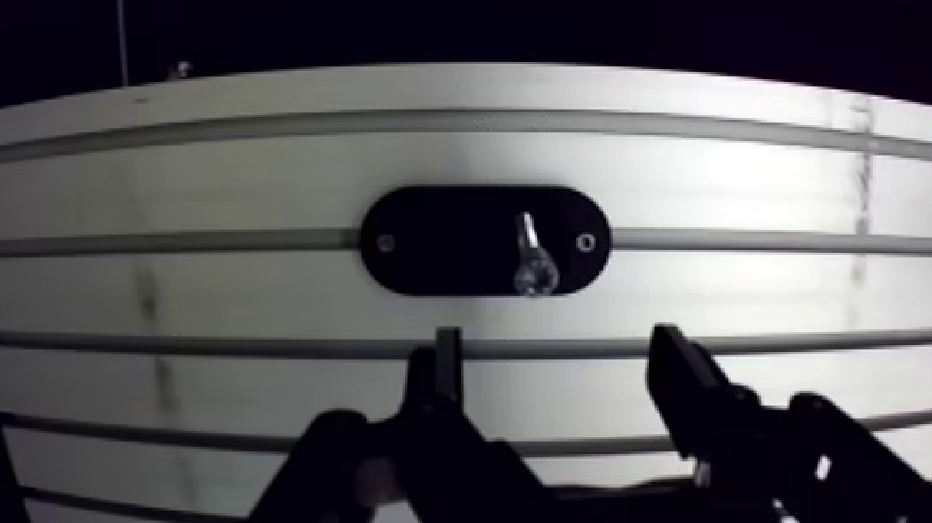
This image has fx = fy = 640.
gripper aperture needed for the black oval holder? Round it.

For the black oval holder, the width is 0.04 m.

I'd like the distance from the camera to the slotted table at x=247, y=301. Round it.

The picture puts the slotted table at a depth of 0.28 m.

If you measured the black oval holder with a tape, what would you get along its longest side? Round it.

The real-world length of the black oval holder comes to approximately 0.10 m.

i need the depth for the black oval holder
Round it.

Along the camera's viewing axis, the black oval holder is 0.25 m out.

